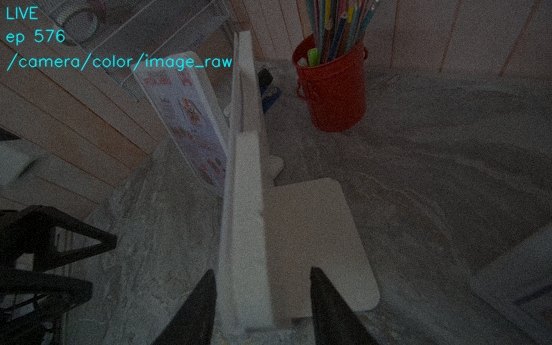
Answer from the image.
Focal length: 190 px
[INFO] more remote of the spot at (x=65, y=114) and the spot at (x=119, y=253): The spot at (x=65, y=114).
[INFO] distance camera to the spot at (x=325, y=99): 28.1 cm.
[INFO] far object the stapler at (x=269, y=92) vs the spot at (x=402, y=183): The stapler at (x=269, y=92).
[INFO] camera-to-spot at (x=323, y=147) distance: 32.2 cm.
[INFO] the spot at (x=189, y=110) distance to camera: 22.7 cm.
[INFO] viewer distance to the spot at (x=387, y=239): 21.7 cm.
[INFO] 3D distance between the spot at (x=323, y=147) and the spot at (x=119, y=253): 46.4 cm.
